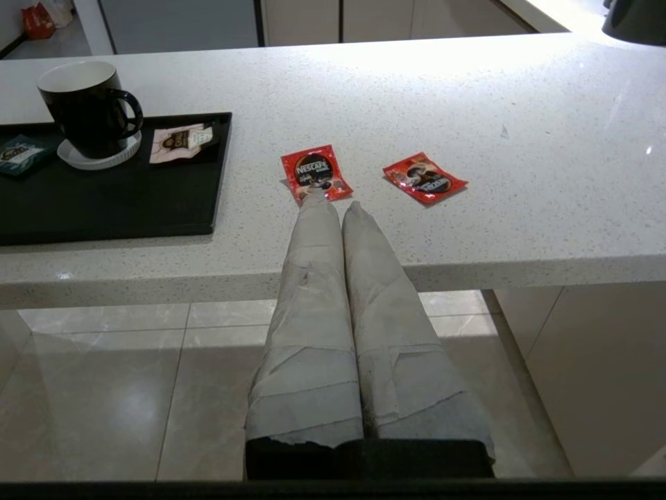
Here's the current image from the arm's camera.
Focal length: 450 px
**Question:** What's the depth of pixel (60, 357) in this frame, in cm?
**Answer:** 131.5 cm.

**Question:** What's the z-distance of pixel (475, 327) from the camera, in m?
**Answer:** 1.438 m.

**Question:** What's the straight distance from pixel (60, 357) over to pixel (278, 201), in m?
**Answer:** 1.194 m.

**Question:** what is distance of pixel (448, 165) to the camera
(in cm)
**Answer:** 54.9 cm.

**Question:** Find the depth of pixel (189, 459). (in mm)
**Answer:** 1122 mm.

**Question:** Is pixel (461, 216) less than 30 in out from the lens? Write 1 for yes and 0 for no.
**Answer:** 1

